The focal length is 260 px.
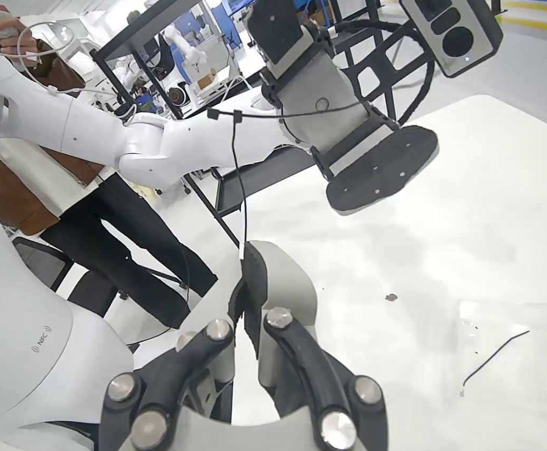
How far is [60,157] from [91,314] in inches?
21.85

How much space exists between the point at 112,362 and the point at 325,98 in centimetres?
50.1

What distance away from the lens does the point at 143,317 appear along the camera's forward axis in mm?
1340

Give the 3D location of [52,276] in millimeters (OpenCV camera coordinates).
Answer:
(-1175, 272, 1227)

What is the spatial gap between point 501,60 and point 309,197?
1.953 metres

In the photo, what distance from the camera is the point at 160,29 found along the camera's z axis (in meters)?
0.948

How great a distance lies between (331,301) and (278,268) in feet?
1.020

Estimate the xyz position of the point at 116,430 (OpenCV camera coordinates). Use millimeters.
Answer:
(-37, 49, 53)

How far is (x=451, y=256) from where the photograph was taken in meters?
0.349

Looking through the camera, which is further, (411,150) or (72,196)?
(72,196)

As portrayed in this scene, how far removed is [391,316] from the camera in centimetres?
32.6

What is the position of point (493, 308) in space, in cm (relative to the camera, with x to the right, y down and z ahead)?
(24.2, 9.2, 28.6)

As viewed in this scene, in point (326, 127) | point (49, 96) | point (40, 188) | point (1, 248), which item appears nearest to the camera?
point (326, 127)

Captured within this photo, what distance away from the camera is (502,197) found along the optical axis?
377mm

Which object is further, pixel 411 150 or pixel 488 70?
pixel 488 70

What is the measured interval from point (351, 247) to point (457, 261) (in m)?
0.143

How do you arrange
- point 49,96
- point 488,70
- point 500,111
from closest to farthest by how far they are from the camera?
point 49,96 < point 500,111 < point 488,70

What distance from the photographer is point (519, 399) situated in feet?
0.734

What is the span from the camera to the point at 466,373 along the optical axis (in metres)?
0.255

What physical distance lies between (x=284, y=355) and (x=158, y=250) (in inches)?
39.74

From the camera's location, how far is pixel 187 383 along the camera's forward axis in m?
0.065

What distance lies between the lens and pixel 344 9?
3.671 m
